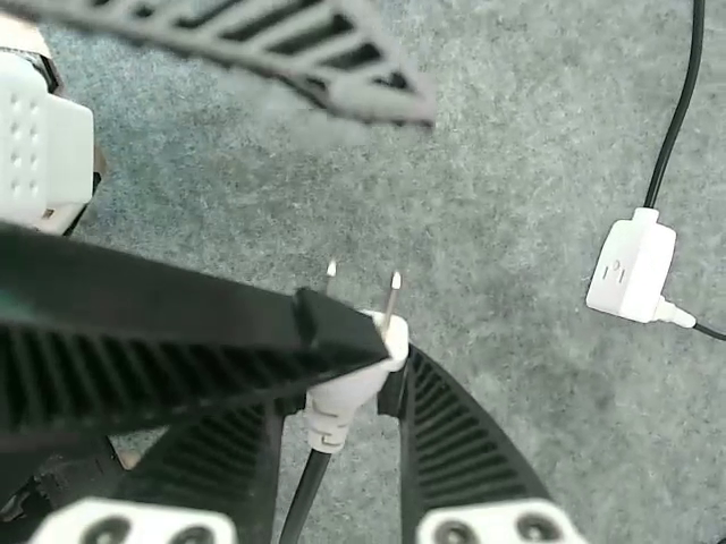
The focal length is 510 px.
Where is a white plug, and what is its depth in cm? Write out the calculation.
Position in the image: (636, 255)
Opposite edges: (637, 320), (665, 226)
Span in the image = √((665 - 637)² + (320 - 226)²) = 98 px
True span ≈ 4.9 cm
Depth = focal length · true span / span in the image = 510 · 4.9 / 98 = 25.5 cm
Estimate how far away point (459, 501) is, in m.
0.082
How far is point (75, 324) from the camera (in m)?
0.068
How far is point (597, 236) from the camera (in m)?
0.276
